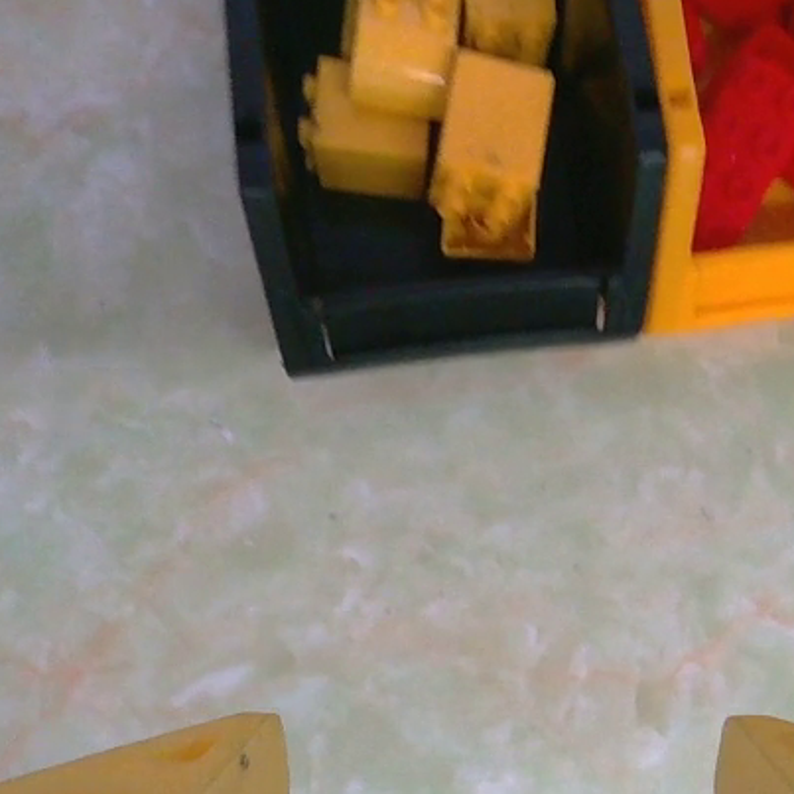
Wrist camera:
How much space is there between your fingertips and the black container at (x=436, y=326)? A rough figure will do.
17cm
